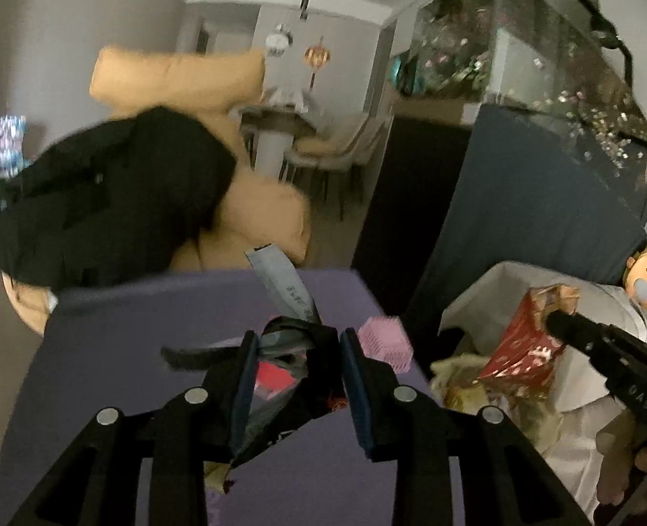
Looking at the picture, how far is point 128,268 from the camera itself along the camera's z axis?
1.374ft

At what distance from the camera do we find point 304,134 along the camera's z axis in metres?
2.53

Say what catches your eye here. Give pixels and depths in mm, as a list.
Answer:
- pink basket (385, 344): 374 mm
- dark blue panel (519, 211): 501 mm
- purple table (116, 347): 311 mm

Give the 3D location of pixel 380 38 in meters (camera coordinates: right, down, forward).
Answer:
(0.903, -3.220, 3.363)

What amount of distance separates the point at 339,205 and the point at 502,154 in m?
2.32

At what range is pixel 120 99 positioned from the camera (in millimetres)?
731

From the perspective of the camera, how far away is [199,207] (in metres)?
0.61

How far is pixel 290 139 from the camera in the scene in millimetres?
2591

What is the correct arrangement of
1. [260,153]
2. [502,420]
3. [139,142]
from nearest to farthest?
1. [502,420]
2. [139,142]
3. [260,153]

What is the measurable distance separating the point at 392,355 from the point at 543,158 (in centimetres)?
48.2

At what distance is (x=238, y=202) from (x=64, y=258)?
0.41 metres

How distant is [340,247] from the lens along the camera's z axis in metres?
2.03

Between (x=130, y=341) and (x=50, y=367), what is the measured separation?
0.13 meters

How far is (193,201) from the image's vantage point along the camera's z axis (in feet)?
1.94

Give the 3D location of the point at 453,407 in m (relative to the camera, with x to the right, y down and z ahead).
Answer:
(0.206, 0.219, 0.391)

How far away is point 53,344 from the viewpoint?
0.27 meters

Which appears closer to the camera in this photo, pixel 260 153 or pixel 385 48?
pixel 260 153

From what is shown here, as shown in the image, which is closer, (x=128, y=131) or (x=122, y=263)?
(x=122, y=263)
